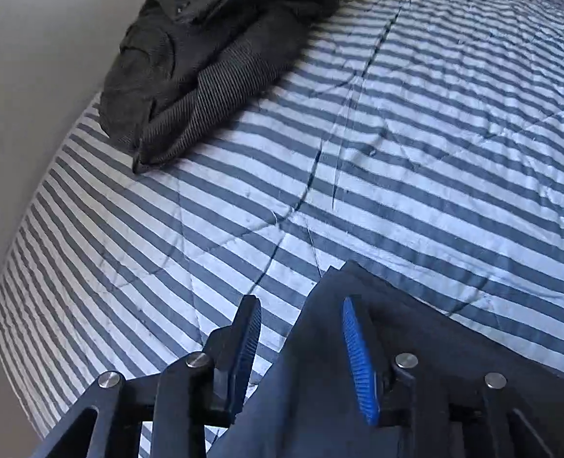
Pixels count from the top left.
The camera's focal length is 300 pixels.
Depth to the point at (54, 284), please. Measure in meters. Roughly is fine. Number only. 0.28
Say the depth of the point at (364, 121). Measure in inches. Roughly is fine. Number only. 9
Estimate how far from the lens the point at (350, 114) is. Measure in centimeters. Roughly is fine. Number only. 24
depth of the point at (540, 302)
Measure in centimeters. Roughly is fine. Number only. 15
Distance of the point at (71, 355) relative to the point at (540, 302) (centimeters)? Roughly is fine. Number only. 42
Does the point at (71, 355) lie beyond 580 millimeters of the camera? No.
